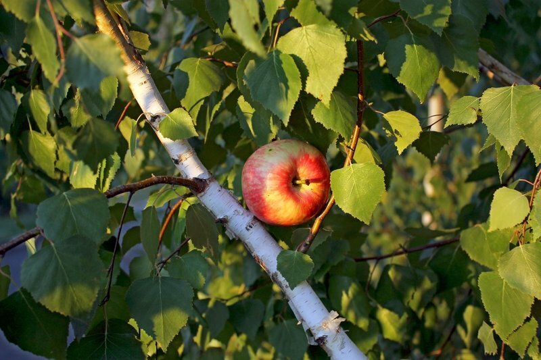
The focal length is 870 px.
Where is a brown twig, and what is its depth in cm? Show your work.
Position in the image: (347, 149)
Endpoints: (305, 252), (362, 42)
Size in the image = √((362 − 305)² + (252 − 42)²) = 218 px
Real size ≈ 17.6 cm
Depth = focal length × real size / size in the image = 870 × 17.6 / 218 = 70.2 cm
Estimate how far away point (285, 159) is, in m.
0.733
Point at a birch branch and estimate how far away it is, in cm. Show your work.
Position in the image: (498, 70)
Endpoints: (477, 54), (529, 84)
Size in the image = √((529 − 477)² + (84 − 54)²) = 60 px
Real size ≈ 6.4 cm
Depth = focal length × real size / size in the image = 870 × 6.4 / 60 = 92.8 cm
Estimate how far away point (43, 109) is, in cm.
78.1
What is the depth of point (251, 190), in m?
0.744
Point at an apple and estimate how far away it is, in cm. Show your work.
Position in the image: (285, 182)
Endpoints: (246, 202), (326, 162)
Size in the image = √((326 − 246)² + (202 − 162)²) = 89 px
Real size ≈ 7.6 cm
Depth = focal length × real size / size in the image = 870 × 7.6 / 89 = 74.3 cm
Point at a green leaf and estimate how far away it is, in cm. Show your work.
Position in the image: (64, 275)
Endpoints: (30, 292), (99, 259)
Size in the image = √((99 − 30)² + (292 − 259)²) = 76 px
Real size ≈ 5.5 cm
Depth = focal length × real size / size in the image = 870 × 5.5 / 76 = 63.0 cm
